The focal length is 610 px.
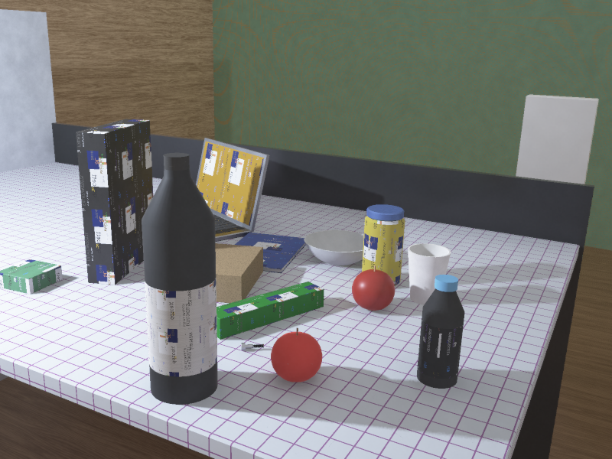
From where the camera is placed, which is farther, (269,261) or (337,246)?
(337,246)

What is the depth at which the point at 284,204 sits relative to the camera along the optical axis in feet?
5.726

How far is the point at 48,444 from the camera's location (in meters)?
1.852

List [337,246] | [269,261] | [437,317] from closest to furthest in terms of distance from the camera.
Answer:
1. [437,317]
2. [269,261]
3. [337,246]

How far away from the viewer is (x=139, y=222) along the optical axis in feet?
4.051

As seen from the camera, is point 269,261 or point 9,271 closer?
point 9,271

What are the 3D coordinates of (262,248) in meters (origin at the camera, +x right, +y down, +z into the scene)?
(-0.087, 0.037, 1.204)

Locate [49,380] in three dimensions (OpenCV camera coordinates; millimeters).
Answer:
(-351, 207, 836)

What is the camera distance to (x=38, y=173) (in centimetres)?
205.7

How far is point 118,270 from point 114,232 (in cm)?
7.7

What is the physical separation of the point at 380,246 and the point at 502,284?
0.873ft

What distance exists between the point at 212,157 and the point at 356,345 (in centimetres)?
83.9

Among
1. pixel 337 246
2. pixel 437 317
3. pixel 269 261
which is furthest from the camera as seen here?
pixel 337 246

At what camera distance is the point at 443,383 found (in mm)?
825

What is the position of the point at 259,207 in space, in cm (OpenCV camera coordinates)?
(-12.9, -6.1, 170.6)

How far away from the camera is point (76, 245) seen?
135.6 cm

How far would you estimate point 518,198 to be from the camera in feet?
4.909

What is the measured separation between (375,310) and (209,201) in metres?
0.701

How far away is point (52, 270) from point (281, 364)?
0.555m

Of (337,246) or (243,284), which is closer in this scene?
(243,284)

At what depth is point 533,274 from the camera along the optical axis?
1.258 m

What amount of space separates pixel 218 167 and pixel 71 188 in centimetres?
55.8

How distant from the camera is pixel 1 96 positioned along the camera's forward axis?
2.015 metres
